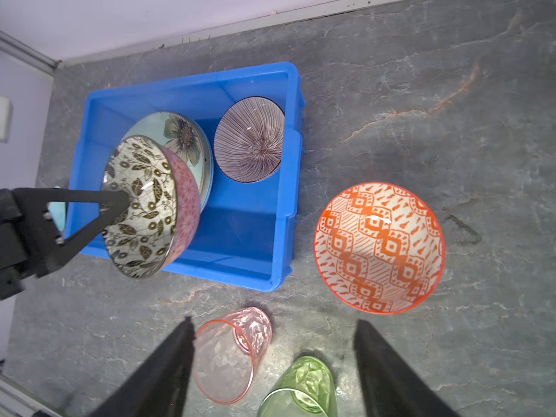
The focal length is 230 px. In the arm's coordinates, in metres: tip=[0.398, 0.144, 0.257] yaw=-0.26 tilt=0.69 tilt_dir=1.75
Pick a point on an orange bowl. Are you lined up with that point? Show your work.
Orange bowl: at (378, 247)
Spot straight below the gripper: (322, 275)
Gap right in the image ≈ 0.059 m
Gap up in the image ≈ 0.026 m
Image right, in the arm's axes = (cos(yaw), sin(yaw)) = (cos(-0.26), sin(-0.26)) = (0.966, -0.257)
Image up, in the arm's axes = (-sin(yaw), cos(yaw)) = (0.257, 0.966)
Move = gap right · image right + gap up · image up = 0.059 · (0.966, -0.257) + 0.026 · (0.257, 0.966) = (0.064, 0.010) m
Goal = tip + move = (0.398, 0.144) + (0.064, 0.010) = (0.462, 0.154) m
Distance to move = √(0.064² + 0.010²) = 0.065 m
Lined up (within 0.02 m)? 0.065 ≥ 0.02, so no
